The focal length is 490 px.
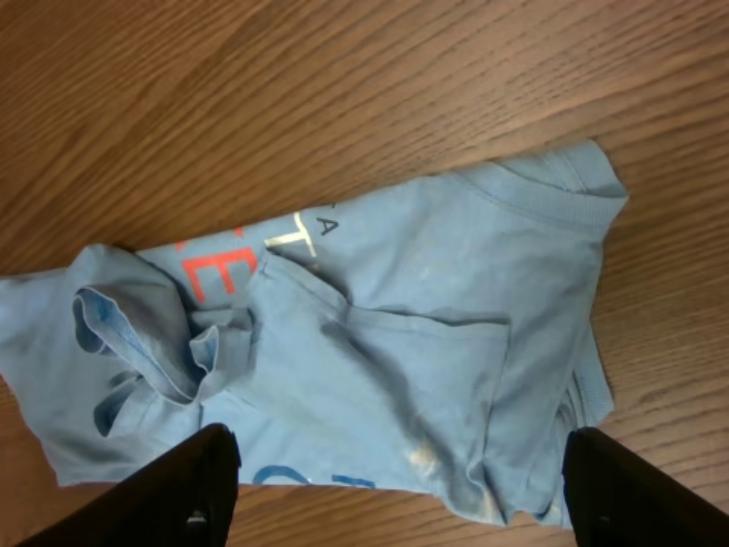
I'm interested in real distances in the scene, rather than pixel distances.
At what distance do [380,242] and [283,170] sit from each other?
0.258 feet

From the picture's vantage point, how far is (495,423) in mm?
278

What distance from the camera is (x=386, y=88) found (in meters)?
0.276

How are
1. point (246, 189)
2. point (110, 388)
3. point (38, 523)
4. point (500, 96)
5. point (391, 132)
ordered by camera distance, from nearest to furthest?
point (500, 96)
point (391, 132)
point (246, 189)
point (110, 388)
point (38, 523)

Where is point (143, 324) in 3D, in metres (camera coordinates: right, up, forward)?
(-0.135, -0.031, 0.313)

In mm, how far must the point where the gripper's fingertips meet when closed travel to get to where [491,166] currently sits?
195

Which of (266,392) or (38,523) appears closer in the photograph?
(266,392)

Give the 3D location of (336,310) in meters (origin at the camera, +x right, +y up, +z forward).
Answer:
(-0.016, -0.022, 0.300)

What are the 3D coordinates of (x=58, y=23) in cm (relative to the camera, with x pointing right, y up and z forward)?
(-20.5, 16.8, 34.3)

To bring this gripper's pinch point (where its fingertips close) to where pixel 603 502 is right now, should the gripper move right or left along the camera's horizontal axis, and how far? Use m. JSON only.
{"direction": "right", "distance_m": 0.031}

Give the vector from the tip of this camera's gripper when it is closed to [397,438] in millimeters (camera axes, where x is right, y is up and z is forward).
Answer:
(13, -62, 194)

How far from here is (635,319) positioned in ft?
0.842

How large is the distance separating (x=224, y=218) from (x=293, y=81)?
0.100 m

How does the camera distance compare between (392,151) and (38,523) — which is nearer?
(392,151)

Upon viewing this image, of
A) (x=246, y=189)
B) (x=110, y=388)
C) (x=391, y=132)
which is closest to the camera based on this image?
(x=391, y=132)

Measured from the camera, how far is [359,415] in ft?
0.997

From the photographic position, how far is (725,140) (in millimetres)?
223

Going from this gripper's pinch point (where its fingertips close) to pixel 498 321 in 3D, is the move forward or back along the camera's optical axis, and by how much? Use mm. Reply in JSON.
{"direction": "forward", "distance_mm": 174}

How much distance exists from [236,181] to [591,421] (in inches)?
10.06

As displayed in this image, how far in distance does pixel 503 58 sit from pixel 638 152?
0.084m

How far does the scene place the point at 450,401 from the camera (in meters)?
0.292

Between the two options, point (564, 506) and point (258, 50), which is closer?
point (564, 506)

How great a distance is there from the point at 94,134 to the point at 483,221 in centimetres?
27.8

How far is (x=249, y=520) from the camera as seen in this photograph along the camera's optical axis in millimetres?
393

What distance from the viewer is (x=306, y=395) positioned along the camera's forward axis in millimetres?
318

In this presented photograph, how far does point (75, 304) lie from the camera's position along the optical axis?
1.055ft

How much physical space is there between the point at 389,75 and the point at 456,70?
0.123 feet
